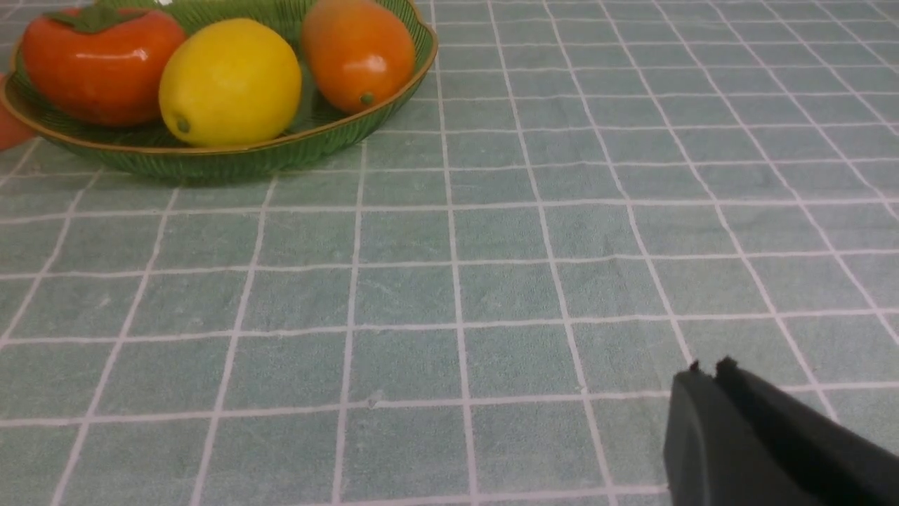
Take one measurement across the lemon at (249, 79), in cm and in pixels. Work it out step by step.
Actual size: about 7.5 cm
Opposite edges: (159, 90), (300, 74)
Size in pixels = sqrt((300 - 159)^2 + (90 - 74)^2) = 142 px
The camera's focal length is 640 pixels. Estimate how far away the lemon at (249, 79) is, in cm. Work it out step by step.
Depth = focal length * actual size / size in pixels = 640 * 7.5 / 142 = 33.8 cm
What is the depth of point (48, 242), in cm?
31.7
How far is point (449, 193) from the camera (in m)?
0.354
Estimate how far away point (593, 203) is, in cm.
35.0
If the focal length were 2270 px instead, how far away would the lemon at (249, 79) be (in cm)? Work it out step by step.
Depth = focal length * actual size / size in pixels = 2270 * 7.5 / 142 = 119.9 cm
